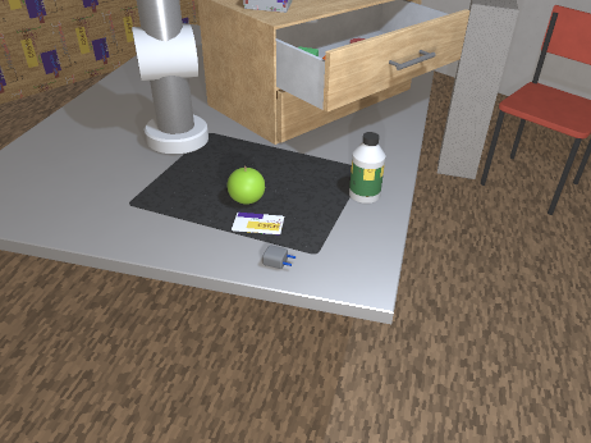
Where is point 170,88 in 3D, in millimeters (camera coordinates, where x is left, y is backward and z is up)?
(241, -1089, 261)

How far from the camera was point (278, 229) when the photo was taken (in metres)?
0.956

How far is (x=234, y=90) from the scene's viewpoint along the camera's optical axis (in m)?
1.226

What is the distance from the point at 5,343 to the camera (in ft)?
6.377

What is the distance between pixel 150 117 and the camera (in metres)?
1.283

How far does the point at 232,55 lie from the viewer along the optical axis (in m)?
1.179

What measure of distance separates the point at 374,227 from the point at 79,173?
58.1cm

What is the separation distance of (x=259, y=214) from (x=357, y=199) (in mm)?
191

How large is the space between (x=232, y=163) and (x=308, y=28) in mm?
382

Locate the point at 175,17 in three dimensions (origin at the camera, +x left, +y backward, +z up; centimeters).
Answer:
(21.8, -102.8, 37.9)

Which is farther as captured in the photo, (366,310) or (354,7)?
(354,7)

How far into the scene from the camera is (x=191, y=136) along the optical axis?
1.144m

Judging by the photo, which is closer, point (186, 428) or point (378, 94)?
point (378, 94)

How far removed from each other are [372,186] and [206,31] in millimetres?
532

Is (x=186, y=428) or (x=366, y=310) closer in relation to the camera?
(x=366, y=310)

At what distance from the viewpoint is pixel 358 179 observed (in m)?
0.999

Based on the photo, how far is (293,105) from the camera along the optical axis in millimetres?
1160
